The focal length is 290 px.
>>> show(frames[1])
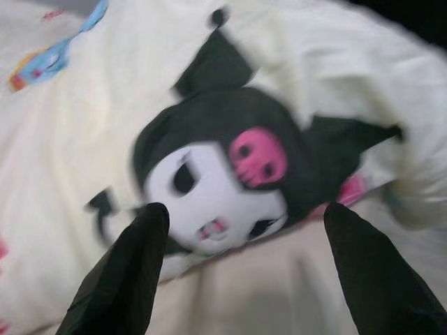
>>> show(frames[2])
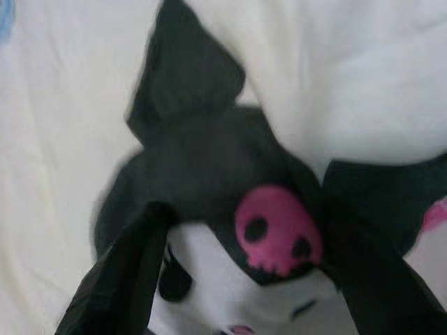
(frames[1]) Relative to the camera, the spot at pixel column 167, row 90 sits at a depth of 226 mm.
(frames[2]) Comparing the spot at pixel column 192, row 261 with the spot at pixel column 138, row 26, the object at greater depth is the spot at pixel column 138, row 26.
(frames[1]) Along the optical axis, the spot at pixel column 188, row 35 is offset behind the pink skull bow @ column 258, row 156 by 55 mm.
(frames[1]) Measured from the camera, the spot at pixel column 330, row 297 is 208 mm away.
